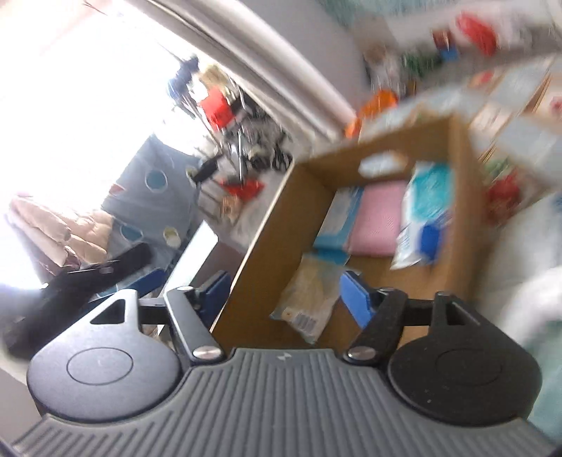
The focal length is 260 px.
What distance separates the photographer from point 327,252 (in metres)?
0.459

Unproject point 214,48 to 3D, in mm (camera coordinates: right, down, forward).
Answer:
(-474, -1131, 1395)

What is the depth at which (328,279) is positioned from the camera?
16.16 inches

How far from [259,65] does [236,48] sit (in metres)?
0.197

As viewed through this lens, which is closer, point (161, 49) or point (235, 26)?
point (235, 26)

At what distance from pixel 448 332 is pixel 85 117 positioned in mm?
3171

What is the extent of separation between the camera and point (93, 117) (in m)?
2.084

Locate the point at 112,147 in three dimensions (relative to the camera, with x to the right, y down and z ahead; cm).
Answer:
(-185.8, -78.7, 225.8)

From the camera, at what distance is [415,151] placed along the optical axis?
0.323 metres

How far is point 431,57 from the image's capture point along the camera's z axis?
1291mm

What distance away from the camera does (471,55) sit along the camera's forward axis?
42.39 inches

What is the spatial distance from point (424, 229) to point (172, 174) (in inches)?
106.68

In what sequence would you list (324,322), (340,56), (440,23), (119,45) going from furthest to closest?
(119,45) > (340,56) > (440,23) > (324,322)

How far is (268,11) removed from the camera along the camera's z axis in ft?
4.009

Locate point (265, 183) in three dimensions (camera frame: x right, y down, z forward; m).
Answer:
(-0.191, -0.340, 2.363)

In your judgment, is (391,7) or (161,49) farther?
(161,49)

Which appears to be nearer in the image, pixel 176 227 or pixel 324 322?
pixel 324 322

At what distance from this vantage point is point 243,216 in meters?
2.481

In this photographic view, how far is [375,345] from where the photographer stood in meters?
0.060

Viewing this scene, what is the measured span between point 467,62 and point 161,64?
2.902 meters

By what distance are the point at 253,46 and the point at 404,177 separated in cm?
153.4

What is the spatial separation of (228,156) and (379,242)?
2187 millimetres

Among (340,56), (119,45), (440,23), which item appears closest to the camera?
(440,23)
